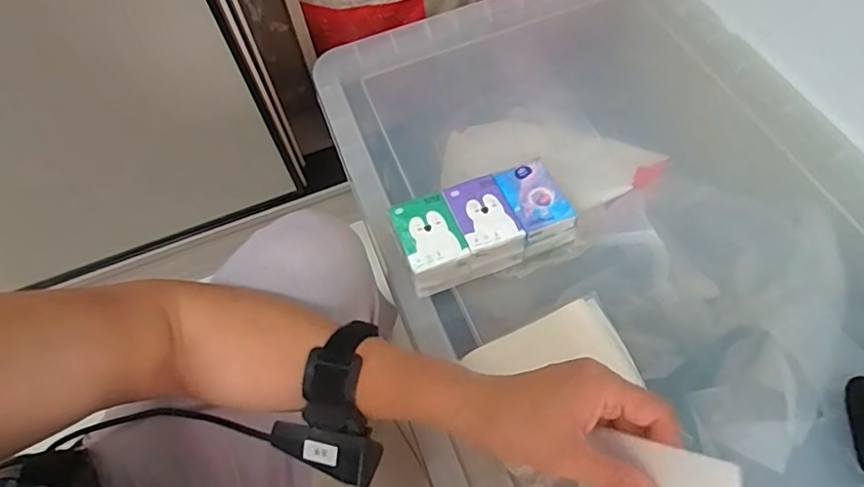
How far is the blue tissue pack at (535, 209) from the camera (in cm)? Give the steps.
Endpoints: (523, 164), (556, 247)
True size ~ 8.4 cm
Size in the image = sqrt((556 - 523)**2 + (247 - 164)**2) = 89 px
Focal length ~ 560 px
Depth = focal length * true size / size in the image = 560 * 8.4 / 89 = 52.9 cm
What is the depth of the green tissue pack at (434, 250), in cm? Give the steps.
Endpoints: (416, 198), (449, 288)
True size ~ 8.7 cm
Size in the image = sqrt((449 - 416)**2 + (288 - 198)**2) = 96 px
Depth = focal length * true size / size in the image = 560 * 8.7 / 96 = 50.8 cm
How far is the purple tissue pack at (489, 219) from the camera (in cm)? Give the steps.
Endpoints: (472, 179), (503, 269)
True size ~ 8.8 cm
Size in the image = sqrt((503 - 472)**2 + (269 - 179)**2) = 95 px
Depth = focal length * true size / size in the image = 560 * 8.8 / 95 = 51.9 cm
